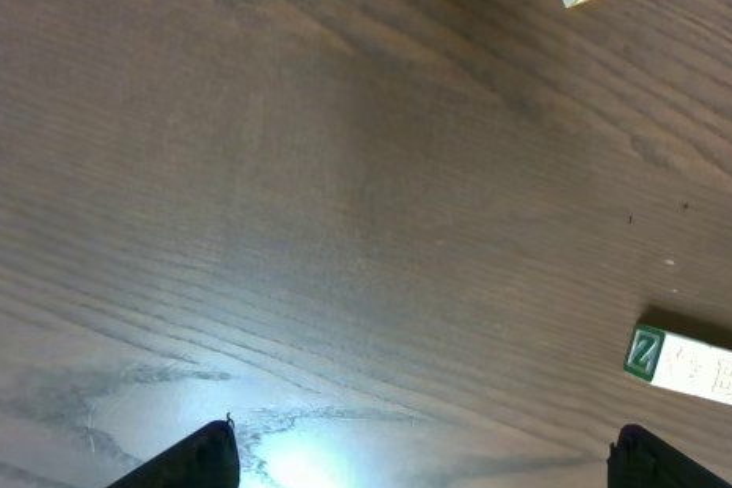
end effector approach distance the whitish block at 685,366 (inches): 6
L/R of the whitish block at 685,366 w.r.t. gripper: right
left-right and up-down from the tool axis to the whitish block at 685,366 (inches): right by 6 / down by 4
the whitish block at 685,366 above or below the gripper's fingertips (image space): above
